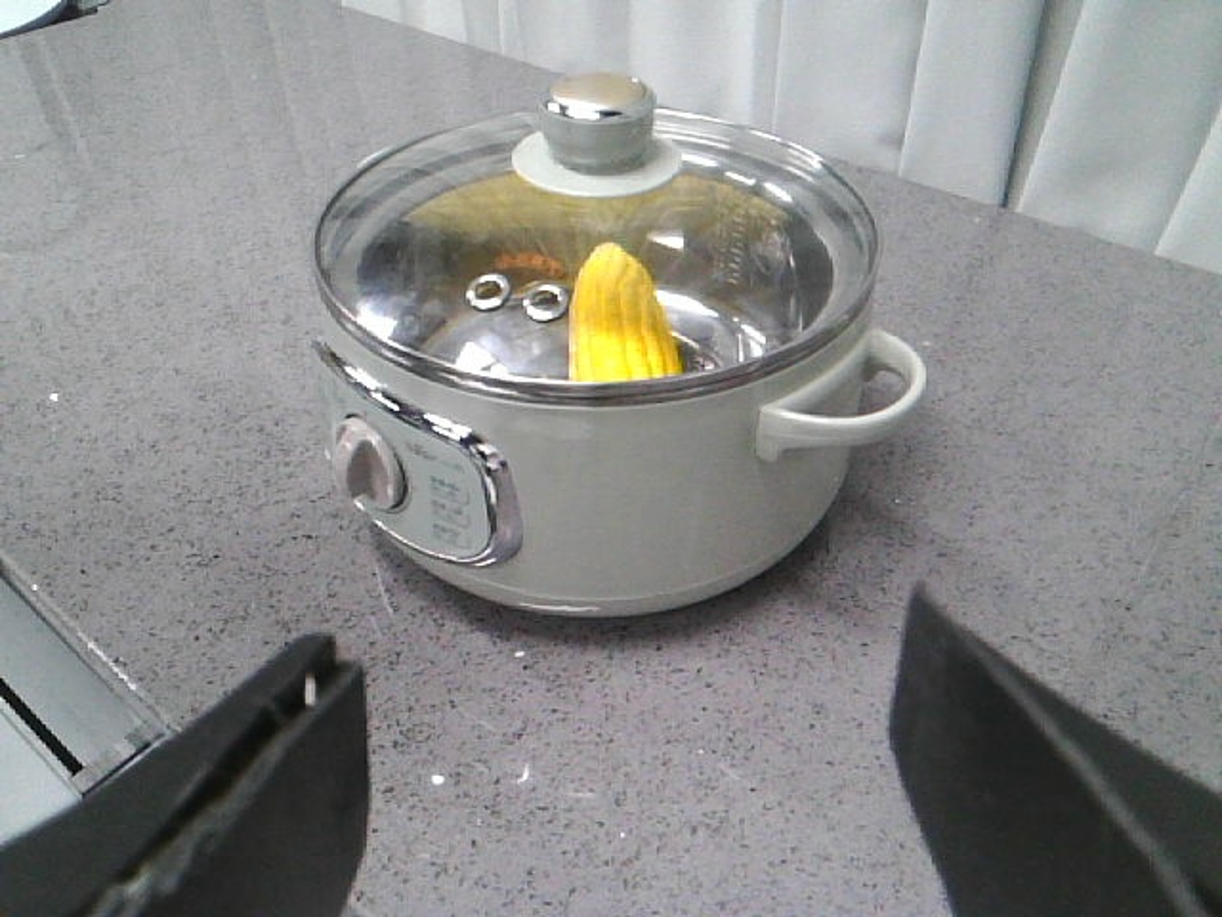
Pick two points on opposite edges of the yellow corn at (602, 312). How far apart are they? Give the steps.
Physical size ≈ 4.1 cm
Edge pixels: (569, 312), (663, 312)
Size in the image = 663 - 569 = 94 px
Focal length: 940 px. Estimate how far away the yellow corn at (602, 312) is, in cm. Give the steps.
Depth = focal length * physical size / size in the image = 940 * 4.1 / 94 = 41.0 cm
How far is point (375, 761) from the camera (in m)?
0.367
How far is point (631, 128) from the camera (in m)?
0.360
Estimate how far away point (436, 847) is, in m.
0.341
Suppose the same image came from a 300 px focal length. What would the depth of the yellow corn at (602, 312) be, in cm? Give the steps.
Depth = focal length * physical size / size in the image = 300 * 4.1 / 94 = 13.1 cm
